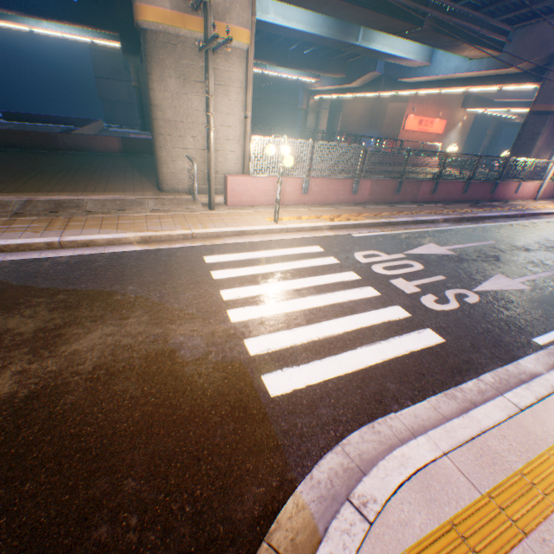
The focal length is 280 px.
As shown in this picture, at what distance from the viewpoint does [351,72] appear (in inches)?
1174

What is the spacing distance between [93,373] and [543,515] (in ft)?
15.5

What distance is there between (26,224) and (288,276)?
6451 millimetres

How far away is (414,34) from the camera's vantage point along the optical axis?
15812mm

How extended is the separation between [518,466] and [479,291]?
4.52 m

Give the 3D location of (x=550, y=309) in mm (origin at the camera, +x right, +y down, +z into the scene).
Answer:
(5808, 690, 5891)

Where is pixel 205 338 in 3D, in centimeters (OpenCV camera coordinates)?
(-107, 92, 416)

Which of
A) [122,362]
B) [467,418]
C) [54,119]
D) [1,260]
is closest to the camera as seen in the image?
[467,418]

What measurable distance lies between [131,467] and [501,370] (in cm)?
498

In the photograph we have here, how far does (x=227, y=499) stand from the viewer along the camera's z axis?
95.6 inches

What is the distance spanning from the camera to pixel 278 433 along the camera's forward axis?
2.99m

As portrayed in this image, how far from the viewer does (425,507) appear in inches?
91.7

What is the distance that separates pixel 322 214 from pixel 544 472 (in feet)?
27.6

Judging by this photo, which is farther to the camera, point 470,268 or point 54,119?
point 54,119

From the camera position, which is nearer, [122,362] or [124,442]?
[124,442]

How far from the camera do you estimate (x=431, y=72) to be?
21922mm

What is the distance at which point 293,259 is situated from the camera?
22.6 ft

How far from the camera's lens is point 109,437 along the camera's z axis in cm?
279

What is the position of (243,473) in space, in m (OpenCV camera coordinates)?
(-0.32, 1.85, 2.62)

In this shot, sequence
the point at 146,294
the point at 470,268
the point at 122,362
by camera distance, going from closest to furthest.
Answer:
1. the point at 122,362
2. the point at 146,294
3. the point at 470,268

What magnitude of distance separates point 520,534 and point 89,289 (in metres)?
6.25

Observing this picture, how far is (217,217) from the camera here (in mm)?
8492

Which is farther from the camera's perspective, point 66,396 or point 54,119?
point 54,119
